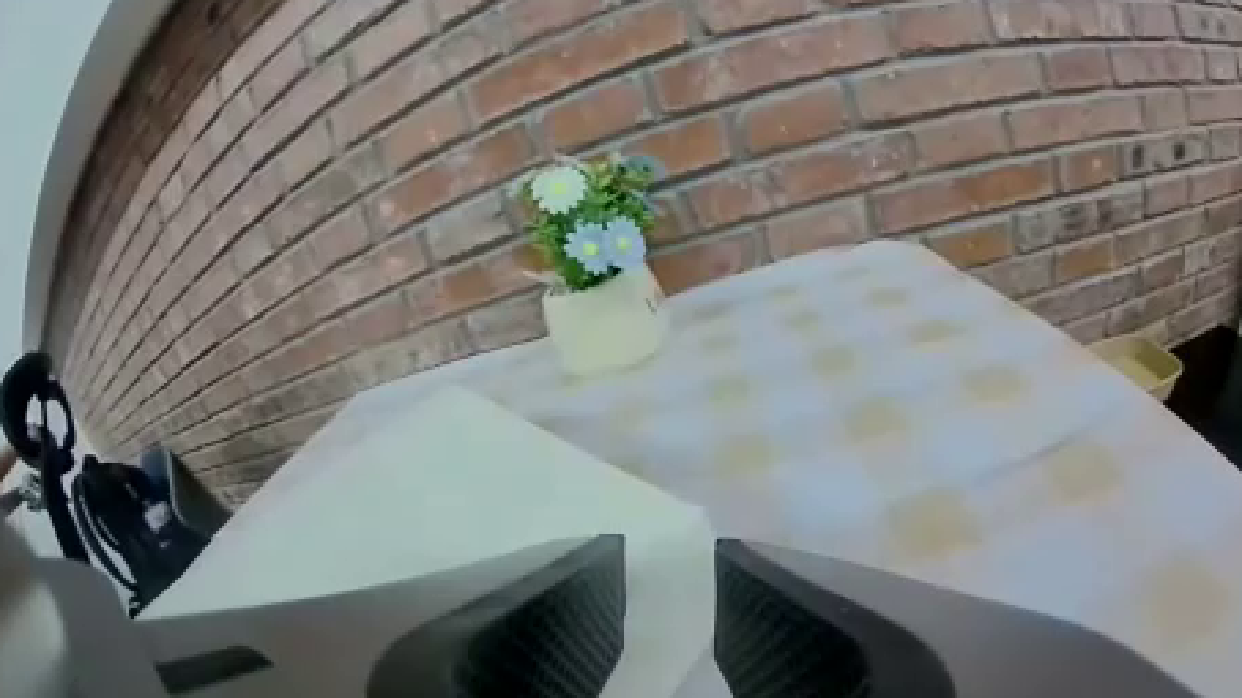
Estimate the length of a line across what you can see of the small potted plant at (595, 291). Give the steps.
Real size ~ 17.4 cm
Edges: (593, 160), (597, 371)
Size in pixels = sqrt((597 - 593)**2 + (371 - 160)**2) = 211 px
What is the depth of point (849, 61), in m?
0.345
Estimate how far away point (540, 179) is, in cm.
26.5
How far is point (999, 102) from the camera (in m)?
0.346
